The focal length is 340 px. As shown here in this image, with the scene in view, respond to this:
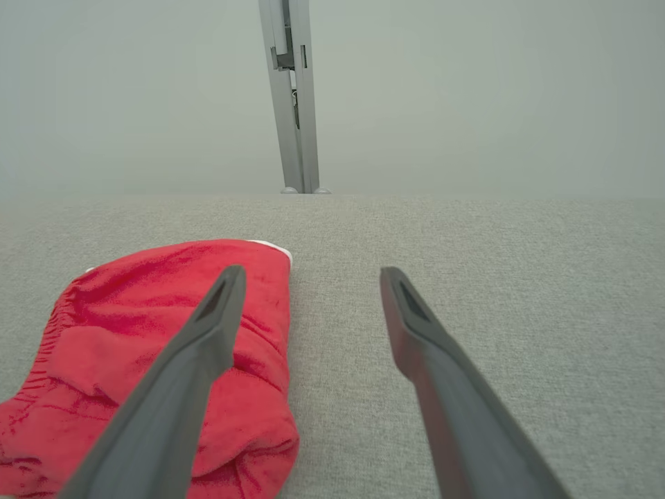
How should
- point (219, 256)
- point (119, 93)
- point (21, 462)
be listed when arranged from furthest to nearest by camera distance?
point (119, 93) > point (219, 256) > point (21, 462)

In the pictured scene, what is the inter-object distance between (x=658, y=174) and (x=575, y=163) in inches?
5.65

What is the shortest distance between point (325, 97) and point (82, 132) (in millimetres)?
523

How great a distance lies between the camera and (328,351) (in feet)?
0.699

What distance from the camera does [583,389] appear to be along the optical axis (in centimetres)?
19.5

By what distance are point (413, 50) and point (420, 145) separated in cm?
15.8

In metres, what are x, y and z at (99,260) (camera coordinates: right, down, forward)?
(-0.214, 0.011, 0.296)

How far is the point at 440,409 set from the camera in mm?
69

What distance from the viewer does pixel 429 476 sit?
16.1 centimetres

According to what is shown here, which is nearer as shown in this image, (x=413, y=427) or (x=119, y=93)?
(x=413, y=427)

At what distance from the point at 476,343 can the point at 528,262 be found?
0.103m

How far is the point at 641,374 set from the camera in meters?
0.202

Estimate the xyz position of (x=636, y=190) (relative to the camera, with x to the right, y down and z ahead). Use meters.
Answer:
(0.546, -0.106, 0.650)

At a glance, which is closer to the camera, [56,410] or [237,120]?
[56,410]

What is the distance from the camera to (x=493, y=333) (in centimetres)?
22.5

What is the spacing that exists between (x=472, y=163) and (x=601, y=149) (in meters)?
0.208

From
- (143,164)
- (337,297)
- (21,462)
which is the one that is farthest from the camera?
(143,164)

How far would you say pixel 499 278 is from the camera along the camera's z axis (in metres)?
0.266

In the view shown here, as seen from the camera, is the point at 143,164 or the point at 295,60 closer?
the point at 295,60

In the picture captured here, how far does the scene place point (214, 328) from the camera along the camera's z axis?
3.14 inches

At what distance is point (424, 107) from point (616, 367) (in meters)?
0.508

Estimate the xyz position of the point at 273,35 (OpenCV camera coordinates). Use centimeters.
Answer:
(-9.8, -35.9, 56.2)

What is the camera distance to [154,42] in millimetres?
574
